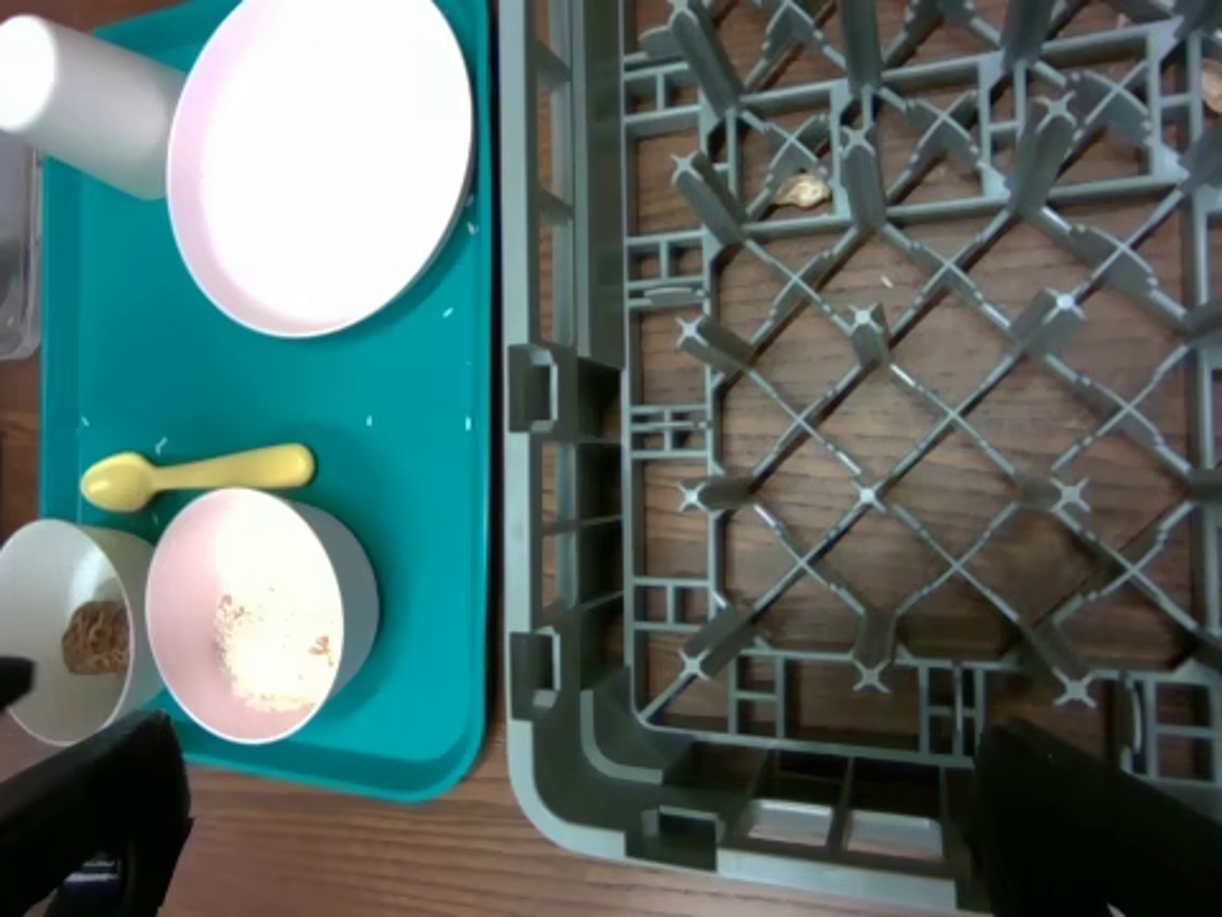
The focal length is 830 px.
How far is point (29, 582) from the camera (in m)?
0.460
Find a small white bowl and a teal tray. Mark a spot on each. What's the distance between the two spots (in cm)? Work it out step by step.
Small white bowl: pixel (245, 546), depth ≈ 41.2 cm
Teal tray: pixel (171, 385), depth ≈ 46.6 cm
Difference across the image ≈ 10.6 cm
Depth difference = 46.6 - 41.2 = 5.4 cm
Distance = √(difference across the image² + depth difference²) = √(10.6² + 5.4²) = 11.9 cm
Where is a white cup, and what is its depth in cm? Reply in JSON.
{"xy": [77, 92], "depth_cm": 39.5}
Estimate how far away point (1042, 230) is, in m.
0.298
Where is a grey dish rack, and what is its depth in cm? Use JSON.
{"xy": [637, 90], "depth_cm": 35.2}
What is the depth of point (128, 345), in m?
0.479
